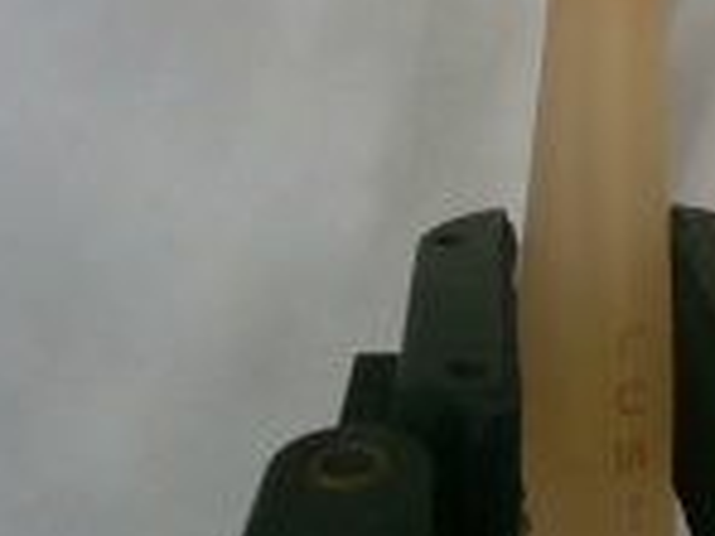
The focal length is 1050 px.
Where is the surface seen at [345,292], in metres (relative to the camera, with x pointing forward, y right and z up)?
(0.133, -0.001, -0.003)

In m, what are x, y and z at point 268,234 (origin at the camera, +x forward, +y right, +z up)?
(0.135, -0.011, 0.004)

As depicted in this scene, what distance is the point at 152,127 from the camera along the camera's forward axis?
0.138 metres

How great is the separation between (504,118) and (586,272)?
0.048m

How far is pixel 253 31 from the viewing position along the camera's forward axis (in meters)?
0.134

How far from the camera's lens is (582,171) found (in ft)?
0.278

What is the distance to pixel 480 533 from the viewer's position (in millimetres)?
69

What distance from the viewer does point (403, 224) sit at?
13.1 cm

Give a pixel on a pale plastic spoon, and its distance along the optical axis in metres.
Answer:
[601, 127], 0.084 metres

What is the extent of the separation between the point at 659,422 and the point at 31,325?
0.088m

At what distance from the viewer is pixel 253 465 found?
13.7cm

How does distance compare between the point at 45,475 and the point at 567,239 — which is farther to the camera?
the point at 45,475

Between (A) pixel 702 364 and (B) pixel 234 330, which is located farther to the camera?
(B) pixel 234 330

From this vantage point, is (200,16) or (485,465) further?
(200,16)

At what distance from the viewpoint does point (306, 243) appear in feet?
0.440

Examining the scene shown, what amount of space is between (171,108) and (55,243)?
23mm

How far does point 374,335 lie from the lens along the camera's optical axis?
0.133m

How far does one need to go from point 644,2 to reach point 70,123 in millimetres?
82
